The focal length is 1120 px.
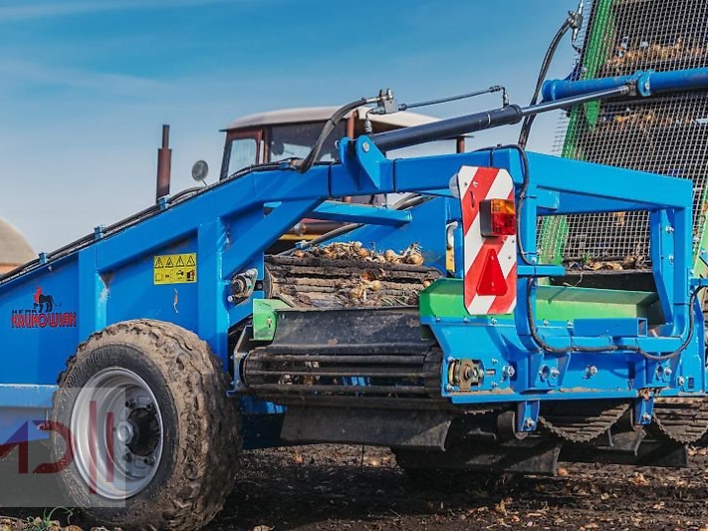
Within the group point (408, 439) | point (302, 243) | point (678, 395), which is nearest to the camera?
point (408, 439)

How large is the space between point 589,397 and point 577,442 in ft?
1.59

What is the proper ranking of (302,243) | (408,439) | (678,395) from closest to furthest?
(408,439), (678,395), (302,243)

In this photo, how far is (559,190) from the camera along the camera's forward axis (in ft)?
15.9

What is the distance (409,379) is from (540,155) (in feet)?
3.66

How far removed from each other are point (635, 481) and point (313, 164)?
2.94 m

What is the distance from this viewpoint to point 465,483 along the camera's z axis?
6.57 meters

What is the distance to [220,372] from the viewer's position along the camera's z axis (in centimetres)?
510

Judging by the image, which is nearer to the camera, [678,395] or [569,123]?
[678,395]

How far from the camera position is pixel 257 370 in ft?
16.2

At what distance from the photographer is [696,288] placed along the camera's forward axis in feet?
18.1

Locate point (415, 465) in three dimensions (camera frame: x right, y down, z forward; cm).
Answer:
(33, 106, 594)

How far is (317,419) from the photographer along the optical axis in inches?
190

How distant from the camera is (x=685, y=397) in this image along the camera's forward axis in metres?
5.63

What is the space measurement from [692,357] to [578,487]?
4.35 feet

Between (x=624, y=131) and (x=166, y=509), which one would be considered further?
(x=624, y=131)

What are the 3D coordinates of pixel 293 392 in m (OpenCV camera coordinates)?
(-0.26, 0.55, 4.82)

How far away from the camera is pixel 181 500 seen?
16.1 feet

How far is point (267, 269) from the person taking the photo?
18.3 feet

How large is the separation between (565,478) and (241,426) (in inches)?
99.3

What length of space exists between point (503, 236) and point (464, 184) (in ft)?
0.96

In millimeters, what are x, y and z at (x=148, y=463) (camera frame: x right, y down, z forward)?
(-968, 935, 5258)

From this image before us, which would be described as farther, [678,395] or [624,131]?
[624,131]
